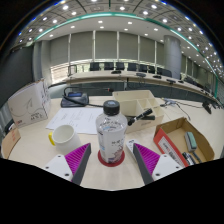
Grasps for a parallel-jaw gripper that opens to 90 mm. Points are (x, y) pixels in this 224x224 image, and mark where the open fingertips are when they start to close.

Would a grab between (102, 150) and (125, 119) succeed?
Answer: No

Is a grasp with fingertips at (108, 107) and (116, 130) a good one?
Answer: Yes

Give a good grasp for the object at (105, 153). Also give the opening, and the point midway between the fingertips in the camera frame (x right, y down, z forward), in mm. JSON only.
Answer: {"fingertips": [[98, 111], [128, 118]], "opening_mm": 68, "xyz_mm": [0, 7, 186]}

